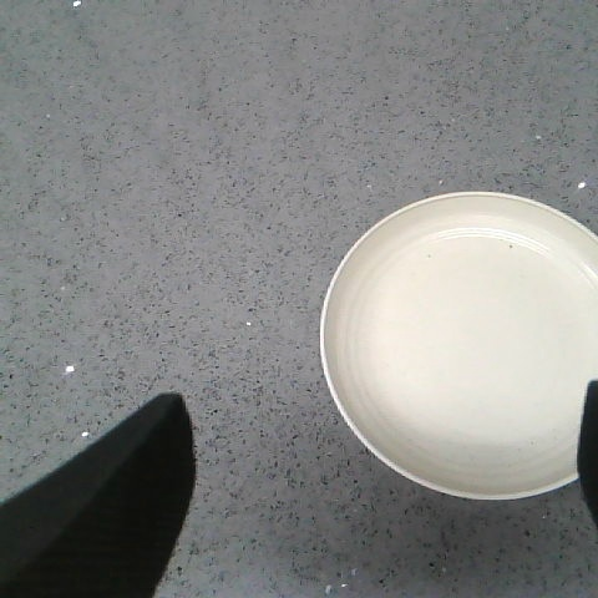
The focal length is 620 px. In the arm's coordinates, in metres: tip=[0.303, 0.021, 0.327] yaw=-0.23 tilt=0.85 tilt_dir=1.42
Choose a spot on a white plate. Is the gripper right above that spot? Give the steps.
White plate: at (485, 341)
Spot straight below the gripper: (413, 530)
Offset right in the image ≈ 0.047 m
Offset up in the image ≈ 0.106 m
Image right, in the arm's axes = (cos(yaw), sin(yaw)) = (cos(-0.23), sin(-0.23)) = (0.974, -0.228)
Image up, in the arm's axes = (-sin(yaw), cos(yaw)) = (0.228, 0.974)
Move = offset right · image right + offset up · image up = 0.047 · (0.974, -0.228) + 0.106 · (0.228, 0.974) = (0.070, 0.093) m
Goal = tip + move = (0.303, 0.021) + (0.070, 0.093) = (0.373, 0.114) m
Length of the move = √(0.070² + 0.093²) = 0.116 m
Lined up (within 0.02 m)? 0.116 ≥ 0.02, so no
